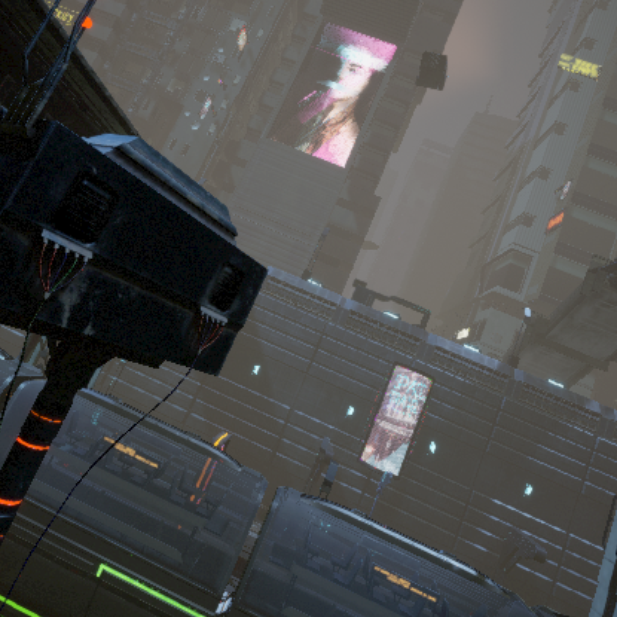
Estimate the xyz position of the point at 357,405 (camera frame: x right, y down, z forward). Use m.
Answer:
(3.08, 6.08, 31.20)

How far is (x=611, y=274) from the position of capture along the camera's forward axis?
93.8ft

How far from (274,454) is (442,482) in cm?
1045

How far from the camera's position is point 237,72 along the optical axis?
156 feet

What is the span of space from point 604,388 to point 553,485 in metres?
37.7

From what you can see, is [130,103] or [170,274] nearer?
[170,274]

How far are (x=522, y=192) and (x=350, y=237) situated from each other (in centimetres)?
2395

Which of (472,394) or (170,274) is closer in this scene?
(170,274)

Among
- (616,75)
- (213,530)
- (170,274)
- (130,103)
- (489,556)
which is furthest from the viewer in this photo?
(616,75)

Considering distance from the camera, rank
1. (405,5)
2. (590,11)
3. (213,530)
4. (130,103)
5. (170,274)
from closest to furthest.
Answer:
(170,274) → (213,530) → (405,5) → (130,103) → (590,11)

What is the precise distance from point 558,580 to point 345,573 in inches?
545

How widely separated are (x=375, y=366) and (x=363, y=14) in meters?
36.4

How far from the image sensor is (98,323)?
367 cm

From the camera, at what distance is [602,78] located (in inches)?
2113

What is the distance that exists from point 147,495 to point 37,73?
36.1ft

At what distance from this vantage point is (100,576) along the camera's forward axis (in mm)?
13318

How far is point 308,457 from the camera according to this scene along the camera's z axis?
3059cm

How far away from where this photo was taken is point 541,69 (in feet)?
238

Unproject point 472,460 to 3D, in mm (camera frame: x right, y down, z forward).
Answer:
(10102, 9298, 30780)

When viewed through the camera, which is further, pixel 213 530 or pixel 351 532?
pixel 351 532

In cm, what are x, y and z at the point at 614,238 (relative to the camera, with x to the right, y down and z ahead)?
(3170, -740, 4984)

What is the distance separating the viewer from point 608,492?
30.4m

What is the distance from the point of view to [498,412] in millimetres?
31043
